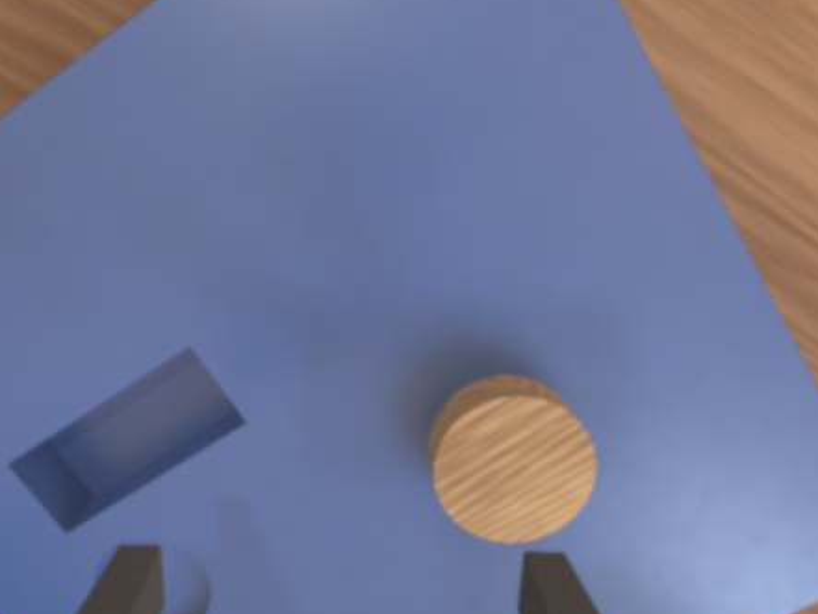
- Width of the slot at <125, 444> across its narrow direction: 2.3 cm
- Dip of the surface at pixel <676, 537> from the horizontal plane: 0 deg
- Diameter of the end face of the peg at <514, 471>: 3.5 cm
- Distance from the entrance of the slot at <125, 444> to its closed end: 1.8 cm
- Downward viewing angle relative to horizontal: 76 deg
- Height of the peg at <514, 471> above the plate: 1.3 cm
